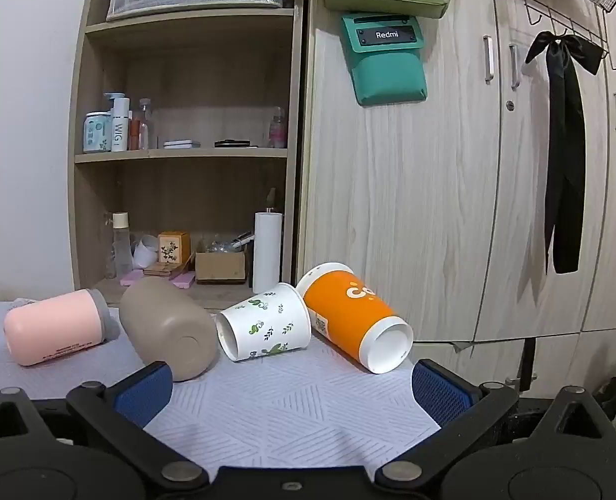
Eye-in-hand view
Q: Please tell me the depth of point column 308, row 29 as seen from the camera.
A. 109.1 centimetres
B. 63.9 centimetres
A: B.
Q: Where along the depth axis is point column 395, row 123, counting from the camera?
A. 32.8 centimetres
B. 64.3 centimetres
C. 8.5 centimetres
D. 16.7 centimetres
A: B.
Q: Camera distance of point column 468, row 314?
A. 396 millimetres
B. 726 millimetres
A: B.
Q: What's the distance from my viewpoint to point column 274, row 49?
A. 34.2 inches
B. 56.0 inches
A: A.
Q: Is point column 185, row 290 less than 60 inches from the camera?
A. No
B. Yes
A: B.
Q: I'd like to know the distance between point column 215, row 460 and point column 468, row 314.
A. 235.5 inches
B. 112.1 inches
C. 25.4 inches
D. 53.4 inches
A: C.
